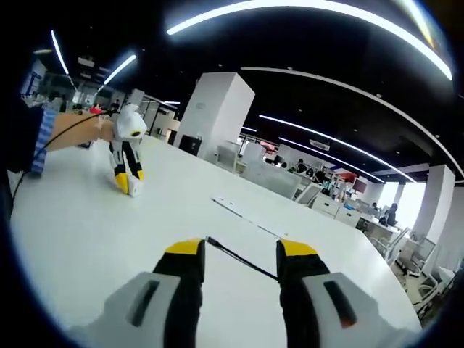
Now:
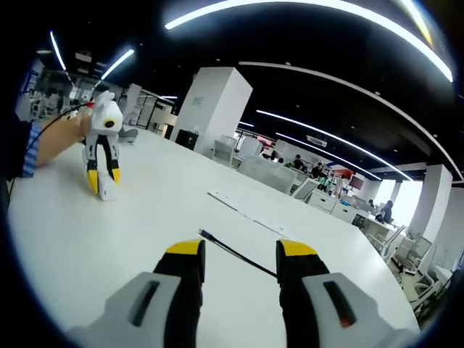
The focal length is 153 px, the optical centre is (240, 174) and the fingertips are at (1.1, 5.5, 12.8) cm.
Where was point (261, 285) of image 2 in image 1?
[262, 288]
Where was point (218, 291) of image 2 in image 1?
[219, 293]
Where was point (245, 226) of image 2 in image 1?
[250, 232]
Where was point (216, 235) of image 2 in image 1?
[221, 241]
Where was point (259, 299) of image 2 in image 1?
[261, 301]
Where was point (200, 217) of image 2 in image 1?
[204, 223]
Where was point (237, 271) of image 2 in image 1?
[239, 274]
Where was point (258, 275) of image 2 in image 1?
[261, 278]
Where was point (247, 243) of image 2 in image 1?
[251, 249]
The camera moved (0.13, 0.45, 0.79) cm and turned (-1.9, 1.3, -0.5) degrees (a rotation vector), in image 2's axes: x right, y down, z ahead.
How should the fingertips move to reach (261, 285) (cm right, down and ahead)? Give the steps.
Match in image 1: (262, 288)
Lens distortion: too large to triangulate
Depth by eye ~ 18.3 cm
Right of the camera ~ 3.1 cm
Down from the camera ~ 16.4 cm
Offset = (right, down, depth) - fingertips = (3.1, 16.4, 18.3) - (1.1, 5.5, 12.8) = (2.0, 10.9, 5.5) cm
Would the fingertips close on that exact spot? no
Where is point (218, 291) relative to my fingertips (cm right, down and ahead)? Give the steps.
Match in image 1: (219, 293)
Lens distortion: too large to triangulate
Depth by eye ~ 15.0 cm
Right of the camera ~ -2.7 cm
Down from the camera ~ 14.7 cm
Offset = (right, down, depth) - fingertips = (-2.7, 14.7, 15.0) - (1.1, 5.5, 12.8) = (-3.8, 9.2, 2.2) cm
Would the fingertips close on that exact spot? no
